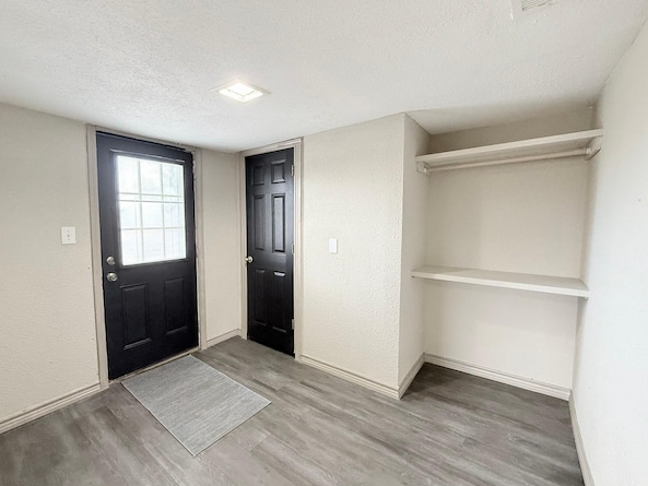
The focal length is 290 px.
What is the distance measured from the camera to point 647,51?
3.71ft

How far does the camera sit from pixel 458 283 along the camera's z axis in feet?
8.75

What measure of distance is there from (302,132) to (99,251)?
1958 mm

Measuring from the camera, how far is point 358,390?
2.39 metres

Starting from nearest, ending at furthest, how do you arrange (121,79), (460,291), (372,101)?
(121,79)
(372,101)
(460,291)

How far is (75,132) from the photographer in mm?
2118

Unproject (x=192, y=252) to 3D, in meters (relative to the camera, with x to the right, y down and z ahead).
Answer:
(-1.38, 0.10, 2.97)

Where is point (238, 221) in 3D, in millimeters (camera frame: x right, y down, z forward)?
(-1009, -262, 3337)

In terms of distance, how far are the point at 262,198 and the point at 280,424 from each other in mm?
2085

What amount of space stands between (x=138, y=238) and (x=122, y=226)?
0.16 metres

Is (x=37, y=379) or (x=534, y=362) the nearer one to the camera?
(x=37, y=379)

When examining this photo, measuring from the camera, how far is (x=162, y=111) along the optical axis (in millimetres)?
1957

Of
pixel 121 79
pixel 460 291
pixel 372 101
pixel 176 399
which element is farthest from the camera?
pixel 460 291

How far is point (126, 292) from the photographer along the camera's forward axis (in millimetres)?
2493

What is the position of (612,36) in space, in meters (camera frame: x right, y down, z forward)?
(1.20, -0.87, 1.21)

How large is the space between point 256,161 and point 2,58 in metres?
1.97

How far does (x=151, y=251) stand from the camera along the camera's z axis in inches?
104

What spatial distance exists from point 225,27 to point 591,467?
2671 mm

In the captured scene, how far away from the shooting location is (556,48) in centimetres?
130

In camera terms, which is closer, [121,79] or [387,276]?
[121,79]

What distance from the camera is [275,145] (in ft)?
9.40

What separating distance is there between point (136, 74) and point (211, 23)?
657 mm

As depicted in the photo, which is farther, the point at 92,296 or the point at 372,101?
the point at 92,296
